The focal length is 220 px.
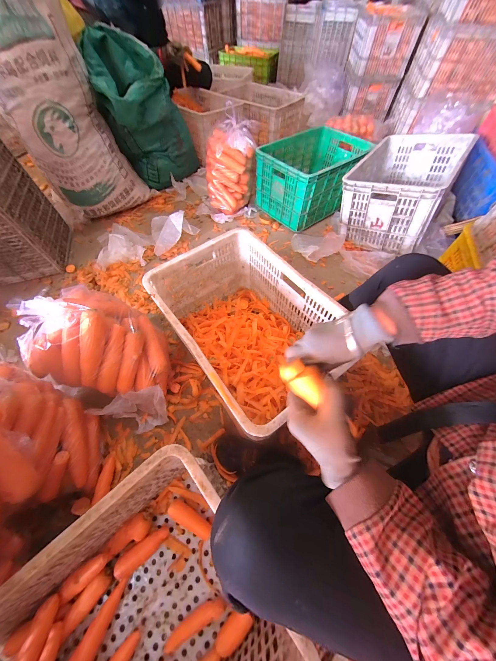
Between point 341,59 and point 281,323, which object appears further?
point 341,59

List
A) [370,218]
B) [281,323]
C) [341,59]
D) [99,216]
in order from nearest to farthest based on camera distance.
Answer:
[281,323]
[370,218]
[99,216]
[341,59]

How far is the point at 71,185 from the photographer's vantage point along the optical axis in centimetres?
98.7

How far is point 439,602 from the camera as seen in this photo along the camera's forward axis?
0.186m

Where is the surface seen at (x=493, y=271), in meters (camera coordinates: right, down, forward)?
(0.299, -0.072, 0.267)

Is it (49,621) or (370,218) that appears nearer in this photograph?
(49,621)

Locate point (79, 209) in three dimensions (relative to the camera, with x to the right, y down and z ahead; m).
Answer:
(-0.819, -0.593, 1.069)

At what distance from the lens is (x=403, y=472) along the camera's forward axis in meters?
0.326

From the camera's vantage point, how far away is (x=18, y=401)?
44.0cm

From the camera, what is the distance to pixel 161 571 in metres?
0.489

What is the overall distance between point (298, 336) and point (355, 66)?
83.34 inches

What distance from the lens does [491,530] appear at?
0.202m

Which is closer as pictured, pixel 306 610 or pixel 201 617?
pixel 306 610

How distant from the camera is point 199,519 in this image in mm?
516

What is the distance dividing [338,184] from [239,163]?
0.479 m

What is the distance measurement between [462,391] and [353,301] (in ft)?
0.868

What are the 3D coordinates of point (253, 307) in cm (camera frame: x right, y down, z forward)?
(2.3, -8.6, 83.3)

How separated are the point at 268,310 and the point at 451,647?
72.4 centimetres

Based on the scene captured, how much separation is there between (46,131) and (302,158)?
1.146 m

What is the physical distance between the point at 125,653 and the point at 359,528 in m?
0.584

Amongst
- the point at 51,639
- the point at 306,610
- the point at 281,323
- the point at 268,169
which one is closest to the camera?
the point at 306,610

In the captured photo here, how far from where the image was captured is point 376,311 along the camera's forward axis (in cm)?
31.7

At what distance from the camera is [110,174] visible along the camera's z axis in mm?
1048
